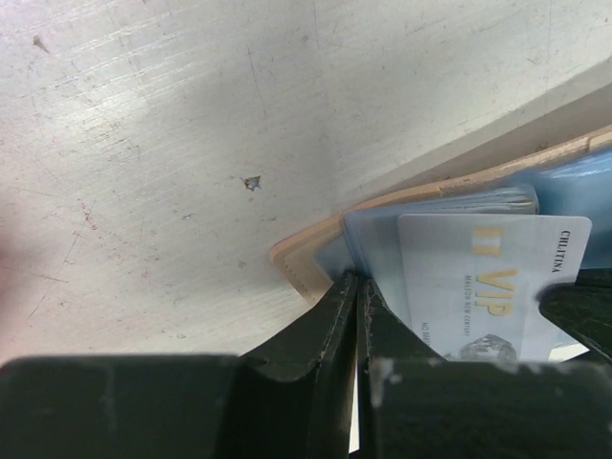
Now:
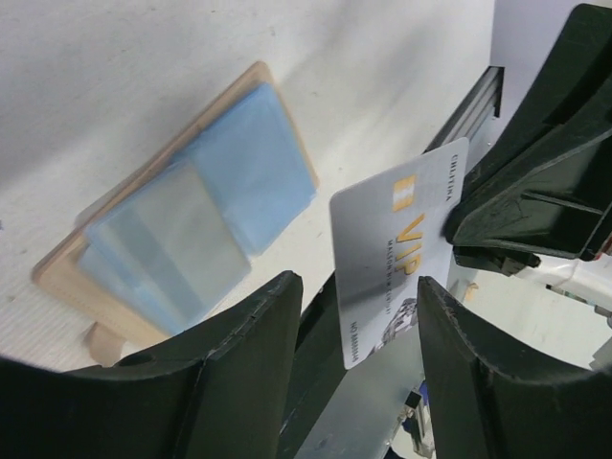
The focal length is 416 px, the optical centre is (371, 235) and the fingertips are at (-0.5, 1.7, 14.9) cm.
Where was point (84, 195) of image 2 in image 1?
[358, 175]
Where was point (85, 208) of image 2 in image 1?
[354, 193]
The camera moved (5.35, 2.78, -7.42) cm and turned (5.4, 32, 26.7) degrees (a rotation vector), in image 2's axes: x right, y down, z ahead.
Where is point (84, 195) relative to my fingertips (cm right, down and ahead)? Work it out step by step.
Same point in image 1: (358, 175)
Lens distortion: small
With the camera's turn undone = (358, 175) rotated by (-5.4, -32, -26.7) degrees = (80, 283)
Parallax in y = 283 - 195 = 88 px
Pixels from centre = 283 - 235 = 48 px
Depth = (focal length * move down - pixels from centre * move ahead) / parallax = (416 * 2.78 - 48 * (-7.42)) / 88 = (1156.48 - (-356.16)) / 88 = 1512.64 / 88 = 17.2 cm
Right of the camera ≈ -12.0 cm
Down from the camera ≈ -1.7 cm
From the fingertips = (right, down, depth) - fingertips = (-12.0, -1.7, 17.2) - (-0.5, 1.7, 14.9) = (-11.5, -3.4, 2.3) cm
Is that point where the fingertips would close? no
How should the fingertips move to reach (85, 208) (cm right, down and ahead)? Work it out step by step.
Same point in image 1: (354, 193)
Lens distortion: small
With the camera's turn undone = (354, 193) rotated by (-5.4, -32, -26.7) degrees = (85, 304)
Parallax in y = 304 - 208 = 96 px
Pixels from centre = 304 - 235 = 69 px
Depth = (focal length * move down - pixels from centre * move ahead) / parallax = (416 * 2.78 - 69 * (-7.42)) / 96 = (1156.48 - (-511.98)) / 96 = 1668.46 / 96 = 17.4 cm
Right of the camera = (x - centre x) * depth / focal length = (85 - 371) * 17.4 / 416 = -12.0 cm
Down from the camera = (y - centre y) * depth / focal length = (208 - 235) * 17.4 / 416 = -1.1 cm
From the fingertips = (right, down, depth) - fingertips = (-12.0, -1.1, 17.4) - (-0.5, 1.7, 14.9) = (-11.5, -2.8, 2.5) cm
Is that point where the fingertips would close? no
